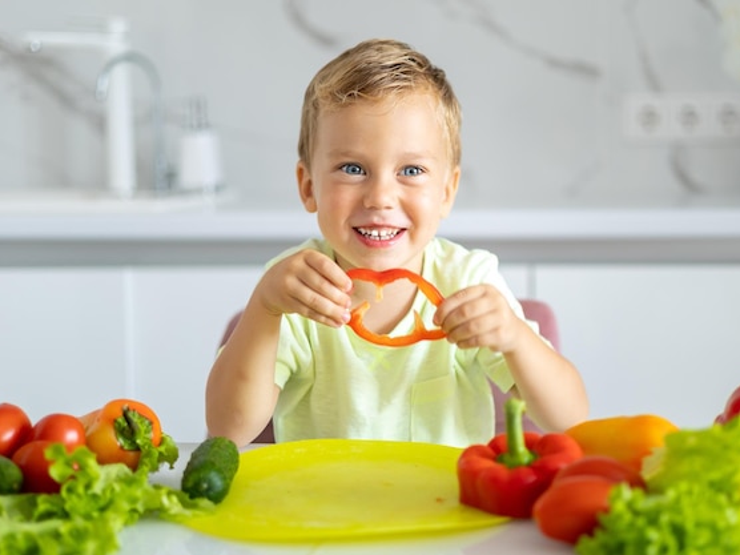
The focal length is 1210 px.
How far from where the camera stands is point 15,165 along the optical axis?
309 cm

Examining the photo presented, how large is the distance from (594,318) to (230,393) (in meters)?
1.22

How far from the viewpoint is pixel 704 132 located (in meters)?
3.00

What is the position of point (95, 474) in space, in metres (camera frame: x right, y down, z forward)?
(-0.20, 0.15, 0.90)

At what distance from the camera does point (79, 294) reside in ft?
8.01

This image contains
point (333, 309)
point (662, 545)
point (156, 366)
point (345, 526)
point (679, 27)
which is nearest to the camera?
point (662, 545)

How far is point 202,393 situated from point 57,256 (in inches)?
16.1

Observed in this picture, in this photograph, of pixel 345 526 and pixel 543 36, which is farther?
pixel 543 36

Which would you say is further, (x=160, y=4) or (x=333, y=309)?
(x=160, y=4)

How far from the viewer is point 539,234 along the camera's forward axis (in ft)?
7.91

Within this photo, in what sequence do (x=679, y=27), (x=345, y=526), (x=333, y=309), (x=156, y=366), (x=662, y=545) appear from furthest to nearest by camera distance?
(x=679, y=27) → (x=156, y=366) → (x=333, y=309) → (x=345, y=526) → (x=662, y=545)

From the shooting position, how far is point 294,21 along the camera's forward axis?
9.86ft

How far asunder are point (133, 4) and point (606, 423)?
2313 millimetres

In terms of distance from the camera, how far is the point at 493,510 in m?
0.94

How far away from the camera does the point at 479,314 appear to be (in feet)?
3.95

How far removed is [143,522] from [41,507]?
0.09m

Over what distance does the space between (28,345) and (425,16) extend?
4.12ft

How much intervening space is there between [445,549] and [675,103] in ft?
7.60

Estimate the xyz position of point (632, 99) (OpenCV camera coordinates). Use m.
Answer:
(0.66, -0.45, 3.00)

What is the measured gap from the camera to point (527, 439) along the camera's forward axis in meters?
1.00

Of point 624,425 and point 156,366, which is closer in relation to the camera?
point 624,425

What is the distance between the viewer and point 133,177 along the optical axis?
9.84 feet

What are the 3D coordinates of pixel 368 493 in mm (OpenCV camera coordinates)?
(-2, 180, 1009)
